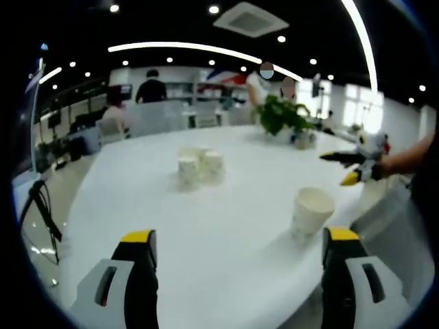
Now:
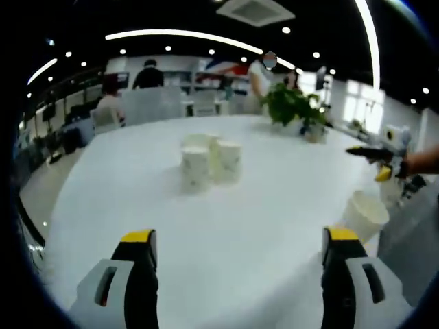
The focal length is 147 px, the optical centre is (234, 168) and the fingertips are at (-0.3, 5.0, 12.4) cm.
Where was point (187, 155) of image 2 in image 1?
[181, 164]
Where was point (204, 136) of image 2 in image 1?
[195, 149]
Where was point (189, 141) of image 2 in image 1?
[184, 153]
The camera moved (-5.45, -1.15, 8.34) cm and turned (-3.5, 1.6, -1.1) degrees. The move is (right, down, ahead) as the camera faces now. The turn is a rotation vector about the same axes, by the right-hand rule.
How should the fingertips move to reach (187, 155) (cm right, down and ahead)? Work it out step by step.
Match in image 1: (181, 164)
Lens distortion: too large to triangulate
Depth ~ 24.8 cm
Right of the camera ~ -8.2 cm
Down from the camera ~ -2.2 cm
Offset = (right, down, depth) - fingertips = (-8.2, -2.2, 24.8) - (-0.3, 5.0, 12.4) = (-7.9, -7.2, 12.4) cm
Between the fingers? no
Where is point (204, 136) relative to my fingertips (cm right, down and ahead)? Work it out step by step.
Match in image 1: (195, 149)
Lens distortion: small
Corrected for the turn = (195, 149) rotated by (3.5, -1.6, 1.1) degrees = (191, 139)
Shift in x = 191 - 204 = -13 px
Pixels from centre = 191 - 234 = -43 px
Depth = (focal length * move right - pixels from centre * move ahead) / shift = (147 * (-5.45) - (-43) * 8.34) / (-13) = (-801.15 - (-358.62)) / (-13) = -442.53 / (-13) = 34.0 cm
Right of the camera ~ -7.2 cm
Down from the camera ~ -7.6 cm
Offset = (right, down, depth) - fingertips = (-7.2, -7.6, 34.0) - (-0.3, 5.0, 12.4) = (-6.9, -12.6, 21.6) cm
Between the fingers? no
